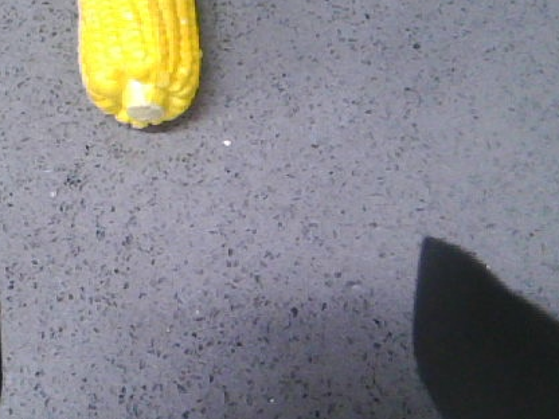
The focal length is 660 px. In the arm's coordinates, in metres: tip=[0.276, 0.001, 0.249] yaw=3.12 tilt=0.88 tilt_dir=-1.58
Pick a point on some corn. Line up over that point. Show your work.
Corn: pixel (139, 44)
Where the gripper would land: (221, 416)
Offset right in the picture: about -0.028 m
Offset up in the picture: about 0.126 m
Picture right, in the arm's axes = (cos(yaw), sin(yaw)) = (cos(3.12), sin(3.12)) = (-1.000, 0.022)
Picture up, in the arm's axes = (-sin(yaw), cos(yaw)) = (-0.022, -1.000)
Move = offset right * picture right + offset up * picture up = -0.028 * (-1.000, 0.022) + 0.126 * (-0.022, -1.000) = (0.025, -0.127) m
New position = tip + move = (0.276, 0.001) + (0.025, -0.127) = (0.301, -0.126) m
Length of the move = sqrt(0.025^2 + (-0.127)^2) = 0.129 m
Lined up before the move (within 0.02 m)? 0.129 >= 0.02, so no
